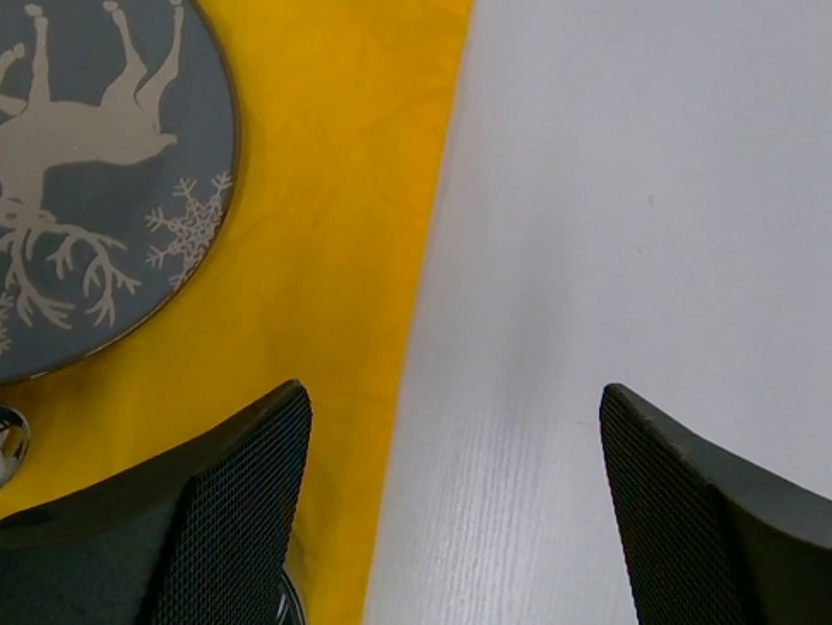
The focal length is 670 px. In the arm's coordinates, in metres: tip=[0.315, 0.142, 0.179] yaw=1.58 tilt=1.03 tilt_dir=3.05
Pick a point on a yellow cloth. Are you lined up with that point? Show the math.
Yellow cloth: pixel (336, 9)
Where the gripper would land, going straight down: (395, 407)
Gap right in the picture ~ -0.033 m
Gap up in the picture ~ 0.185 m
Picture right, in the arm's axes = (cos(yaw), sin(yaw)) = (cos(1.58), sin(1.58)) = (-0.009, 1.000)
Picture up, in the arm's axes = (-sin(yaw), cos(yaw)) = (-1.000, -0.009)
Move = gap right * picture right + gap up * picture up = -0.033 * (-0.009, 1.000) + 0.185 * (-1.000, -0.009) = (-0.185, -0.035) m
Goal = tip + move = (0.315, 0.142) + (-0.185, -0.035) = (0.130, 0.107) m
Length of the move = sqrt((-0.185)**2 + (-0.035)**2) = 0.188 m
Lined up (within 0.02 m)? 0.188 >= 0.02, so no
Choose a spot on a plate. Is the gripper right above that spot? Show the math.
Plate: pixel (74, 100)
Where the gripper would land, going straight down: (395, 407)
Gap right in the picture ~ -0.144 m
Gap up in the picture ~ 0.129 m
Picture right, in the arm's axes = (cos(yaw), sin(yaw)) = (cos(1.58), sin(1.58)) = (-0.009, 1.000)
Picture up, in the arm's axes = (-sin(yaw), cos(yaw)) = (-1.000, -0.009)
Move = gap right * picture right + gap up * picture up = -0.144 * (-0.009, 1.000) + 0.129 * (-1.000, -0.009) = (-0.128, -0.145) m
Goal = tip + move = (0.315, 0.142) + (-0.128, -0.145) = (0.187, -0.003) m
Length of the move = sqrt((-0.128)**2 + (-0.145)**2) = 0.193 m
Lined up (within 0.02 m)? 0.193 >= 0.02, so no
